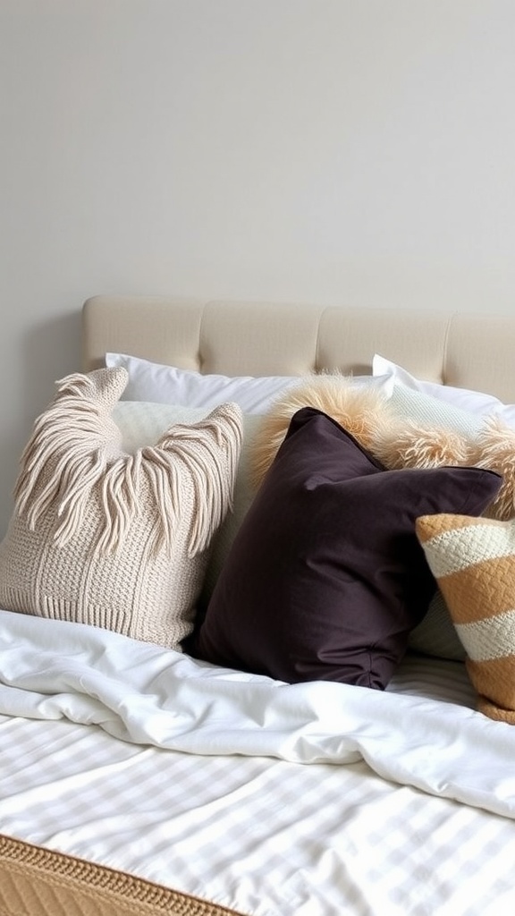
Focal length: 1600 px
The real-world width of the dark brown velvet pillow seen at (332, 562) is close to 0.48 m.
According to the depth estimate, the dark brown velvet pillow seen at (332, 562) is 3.01 m from the camera.
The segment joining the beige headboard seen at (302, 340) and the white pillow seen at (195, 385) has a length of 0.30 m.
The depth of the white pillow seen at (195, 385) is 3.87 m.
